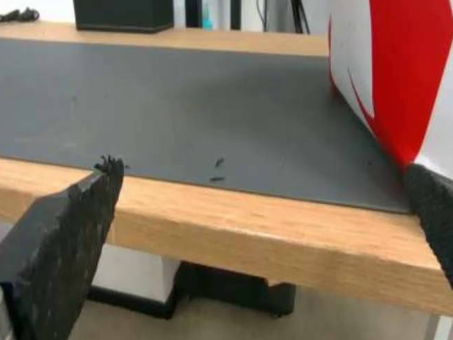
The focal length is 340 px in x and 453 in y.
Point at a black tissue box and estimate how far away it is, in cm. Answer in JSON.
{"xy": [112, 1], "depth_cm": 75.5}
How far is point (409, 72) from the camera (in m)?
0.201
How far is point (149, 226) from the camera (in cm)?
22.6
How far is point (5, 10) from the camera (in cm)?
97.1
